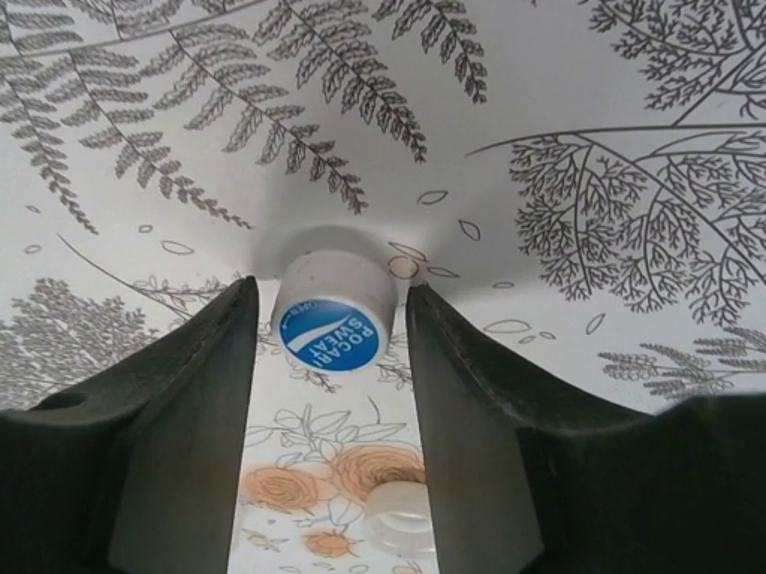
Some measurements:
1. What is the depth value of the white bottle cap at (332, 314)? A rough figure will do. Reply in plain English.
Roughly 5 inches from the viewpoint.
2. What is the depth value of the small white round plastic cap at (397, 505)? A rough figure will do. Reply in plain English.
Roughly 8 inches from the viewpoint.
3. Do you know how wide the white bottle cap at (332, 314) is? A rough figure will do. Reply in plain English.
I'd estimate 1 inch.
